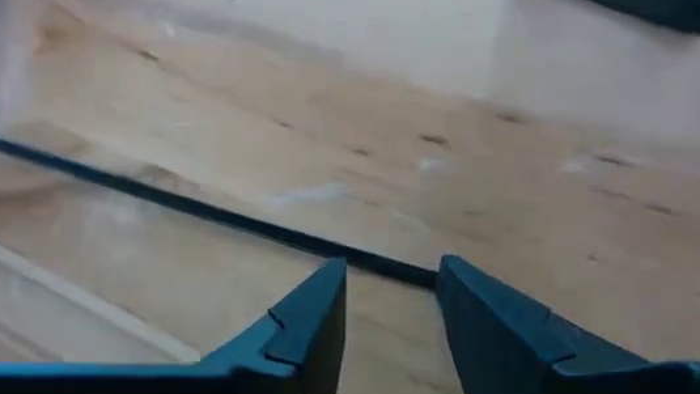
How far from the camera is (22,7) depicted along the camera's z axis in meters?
0.16

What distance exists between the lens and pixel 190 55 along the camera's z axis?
13.9 cm

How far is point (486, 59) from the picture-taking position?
0.368 ft

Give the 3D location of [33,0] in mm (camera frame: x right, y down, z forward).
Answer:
(-116, -72, 162)

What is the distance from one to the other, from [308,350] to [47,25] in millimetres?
164

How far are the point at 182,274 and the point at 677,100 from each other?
141 mm

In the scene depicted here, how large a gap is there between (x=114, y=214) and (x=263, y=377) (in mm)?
119

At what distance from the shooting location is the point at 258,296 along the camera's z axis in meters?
0.12

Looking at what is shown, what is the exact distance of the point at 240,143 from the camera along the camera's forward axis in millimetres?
130

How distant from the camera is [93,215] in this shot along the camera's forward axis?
0.464 feet

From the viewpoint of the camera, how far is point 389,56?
120mm

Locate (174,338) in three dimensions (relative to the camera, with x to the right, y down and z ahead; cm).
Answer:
(-5.2, 4.2, 12.7)

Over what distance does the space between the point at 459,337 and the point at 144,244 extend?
10.0cm

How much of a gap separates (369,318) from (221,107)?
0.08 meters

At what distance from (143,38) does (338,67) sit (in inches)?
2.78

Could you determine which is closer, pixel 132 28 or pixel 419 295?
pixel 419 295

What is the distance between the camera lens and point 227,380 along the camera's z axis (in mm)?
35

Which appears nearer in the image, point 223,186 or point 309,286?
point 309,286

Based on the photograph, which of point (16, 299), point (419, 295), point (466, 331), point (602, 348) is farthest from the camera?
point (16, 299)

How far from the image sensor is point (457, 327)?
0.09m

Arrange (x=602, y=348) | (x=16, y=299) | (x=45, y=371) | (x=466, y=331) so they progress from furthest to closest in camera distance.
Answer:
(x=16, y=299) > (x=466, y=331) > (x=602, y=348) > (x=45, y=371)

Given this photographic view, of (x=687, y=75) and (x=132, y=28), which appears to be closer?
(x=687, y=75)

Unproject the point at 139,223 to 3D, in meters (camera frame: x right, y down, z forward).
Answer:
(-0.066, 0.008, 0.136)
